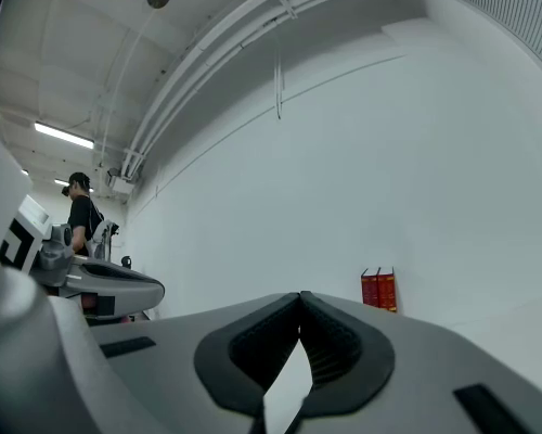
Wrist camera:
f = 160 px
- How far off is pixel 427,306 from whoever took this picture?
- 396 mm
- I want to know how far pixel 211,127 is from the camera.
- 1640 mm
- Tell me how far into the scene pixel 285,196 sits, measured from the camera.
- 874 mm
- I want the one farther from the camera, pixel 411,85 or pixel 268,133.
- pixel 268,133
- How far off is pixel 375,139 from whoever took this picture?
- 608 mm
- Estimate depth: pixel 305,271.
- 738 mm
